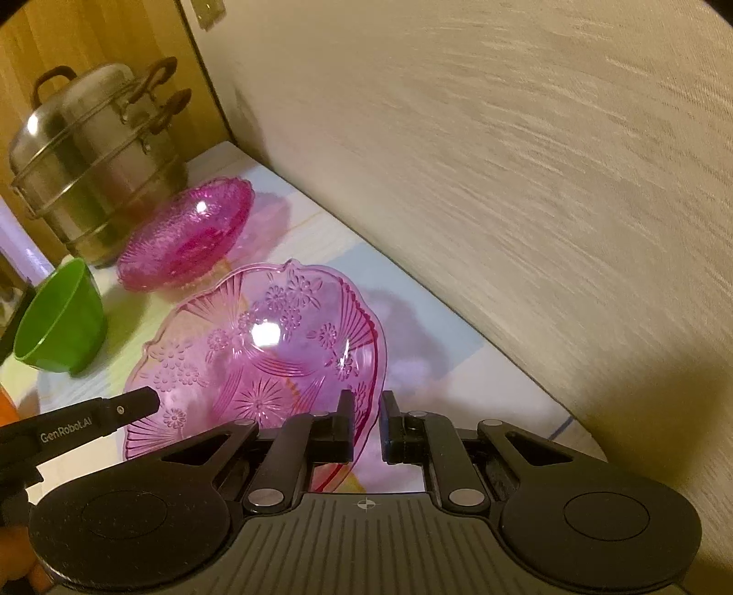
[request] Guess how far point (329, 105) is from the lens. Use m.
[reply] Close to 0.225 meters.
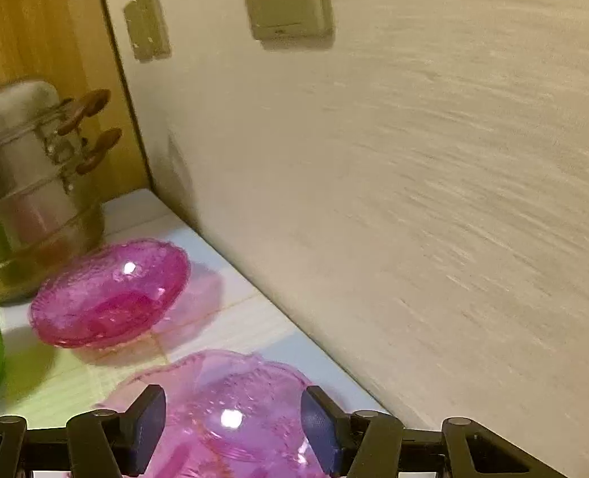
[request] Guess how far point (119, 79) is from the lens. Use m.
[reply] Close to 0.691 meters.
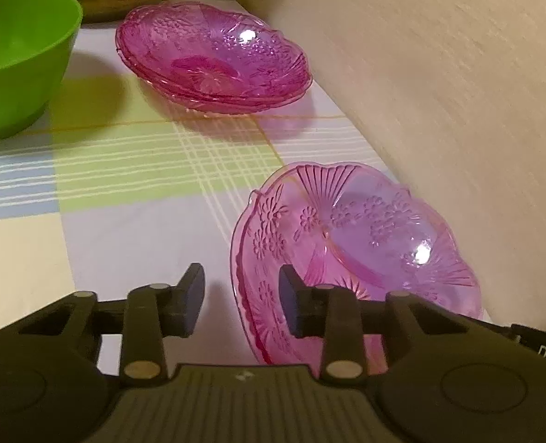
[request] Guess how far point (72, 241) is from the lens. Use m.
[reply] Close to 0.179 meters.
